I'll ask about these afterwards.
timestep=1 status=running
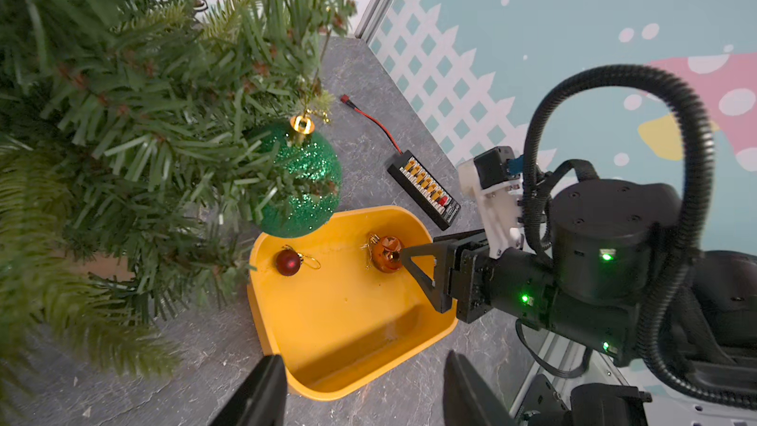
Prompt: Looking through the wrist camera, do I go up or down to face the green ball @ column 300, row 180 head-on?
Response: up

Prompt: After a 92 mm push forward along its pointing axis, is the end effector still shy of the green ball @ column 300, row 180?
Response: No

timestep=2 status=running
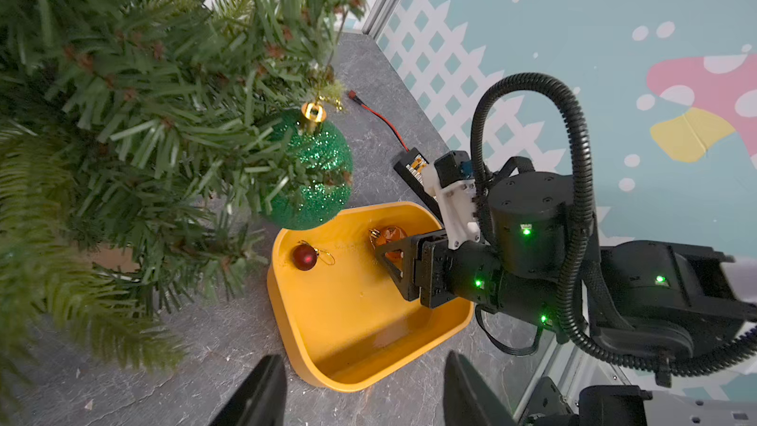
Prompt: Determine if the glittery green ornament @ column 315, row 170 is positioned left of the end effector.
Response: Yes

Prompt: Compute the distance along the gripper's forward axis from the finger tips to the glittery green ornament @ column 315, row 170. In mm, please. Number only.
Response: 52

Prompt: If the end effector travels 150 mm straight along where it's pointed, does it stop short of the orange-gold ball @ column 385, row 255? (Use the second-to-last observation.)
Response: Yes

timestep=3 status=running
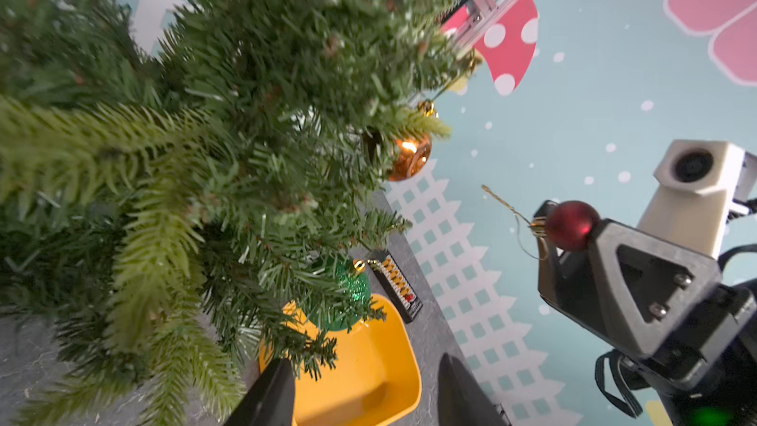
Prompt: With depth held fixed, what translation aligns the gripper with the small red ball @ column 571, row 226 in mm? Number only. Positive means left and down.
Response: (-122, -5)

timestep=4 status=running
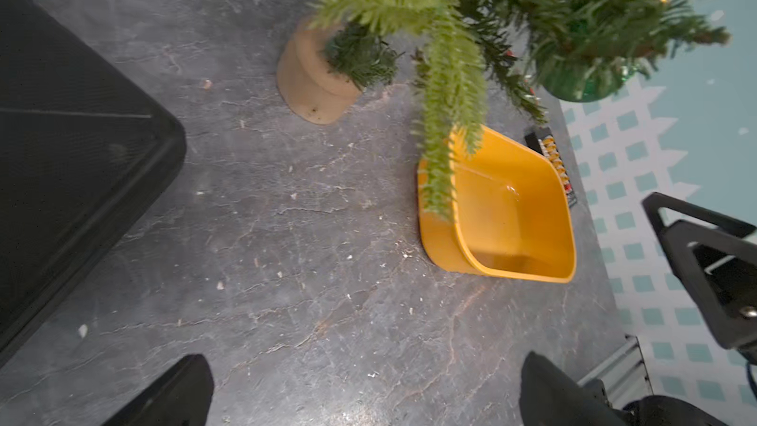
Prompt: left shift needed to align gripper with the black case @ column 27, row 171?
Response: Yes

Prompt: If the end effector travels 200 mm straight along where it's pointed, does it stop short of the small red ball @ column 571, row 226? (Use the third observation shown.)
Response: No

